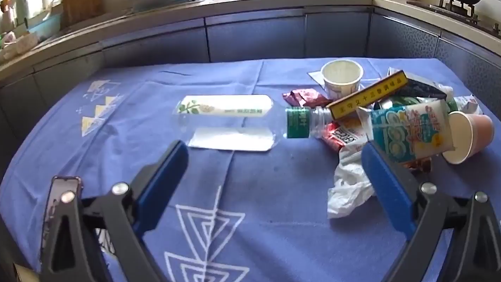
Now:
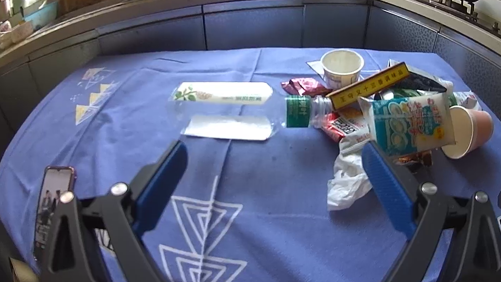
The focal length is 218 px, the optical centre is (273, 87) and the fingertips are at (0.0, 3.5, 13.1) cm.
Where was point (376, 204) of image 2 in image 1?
[376, 209]
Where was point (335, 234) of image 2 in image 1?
[334, 241]
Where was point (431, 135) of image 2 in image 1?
[430, 143]
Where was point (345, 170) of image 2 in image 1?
[345, 179]
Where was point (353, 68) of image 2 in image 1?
[352, 78]
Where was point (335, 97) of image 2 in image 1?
[335, 108]
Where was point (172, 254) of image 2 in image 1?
[177, 260]
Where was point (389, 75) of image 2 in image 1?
[388, 84]
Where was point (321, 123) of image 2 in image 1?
[321, 133]
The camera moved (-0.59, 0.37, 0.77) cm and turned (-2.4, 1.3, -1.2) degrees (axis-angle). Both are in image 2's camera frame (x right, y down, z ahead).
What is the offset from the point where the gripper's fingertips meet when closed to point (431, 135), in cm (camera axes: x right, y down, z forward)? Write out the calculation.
In image 1: (430, 143)
Lens distortion: too large to triangulate
Depth ≈ 18.1 cm
Right of the camera ≈ 16.6 cm
Down from the camera ≈ 5.0 cm
From the fingertips = (right, down, depth) − fingertips = (16.6, 5.0, 18.1) − (0.0, 3.5, 13.1) = (16.6, 1.5, 5.0) cm
Would the fingertips close on that exact spot? no
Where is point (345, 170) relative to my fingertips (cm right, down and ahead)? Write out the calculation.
In image 1: (345, 179)
Lens distortion: too large to triangulate
Depth ≈ 21.6 cm
Right of the camera ≈ 7.8 cm
Down from the camera ≈ 9.0 cm
From the fingertips = (right, down, depth) − fingertips = (7.8, 9.0, 21.6) − (0.0, 3.5, 13.1) = (7.8, 5.5, 8.5) cm
Would the fingertips close on that exact spot? no
